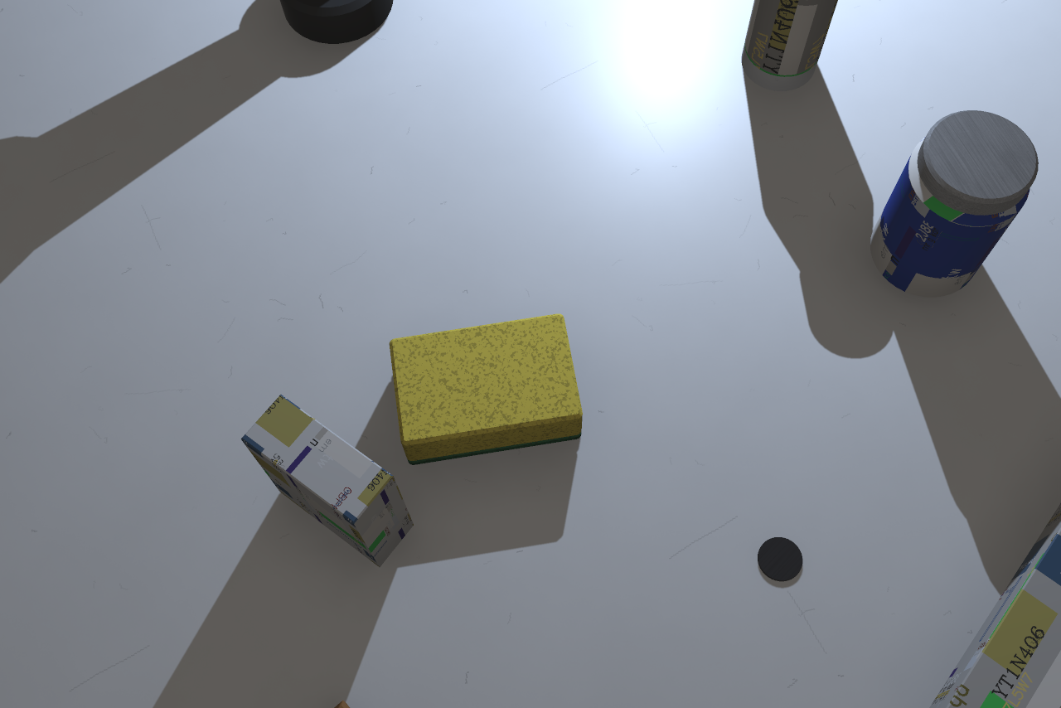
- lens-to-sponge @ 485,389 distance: 612 mm
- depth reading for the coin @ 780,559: 602 mm
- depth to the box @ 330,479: 537 mm
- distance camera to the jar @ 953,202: 582 mm
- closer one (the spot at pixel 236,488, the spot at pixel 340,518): the spot at pixel 340,518
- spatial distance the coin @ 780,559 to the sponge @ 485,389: 187 mm
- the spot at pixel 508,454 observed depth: 633 mm
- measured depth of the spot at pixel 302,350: 664 mm
